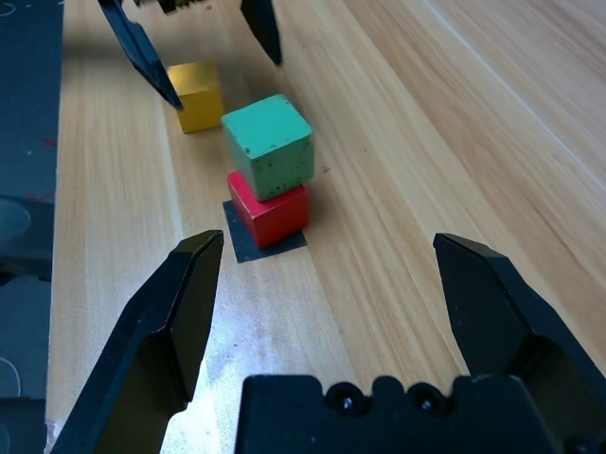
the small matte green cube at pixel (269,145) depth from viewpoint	20.4 centimetres
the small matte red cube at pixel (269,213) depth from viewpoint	23.1 centimetres
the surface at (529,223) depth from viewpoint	26.1 centimetres
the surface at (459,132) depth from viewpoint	31.4 centimetres
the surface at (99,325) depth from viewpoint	23.1 centimetres
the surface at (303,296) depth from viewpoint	23.8 centimetres
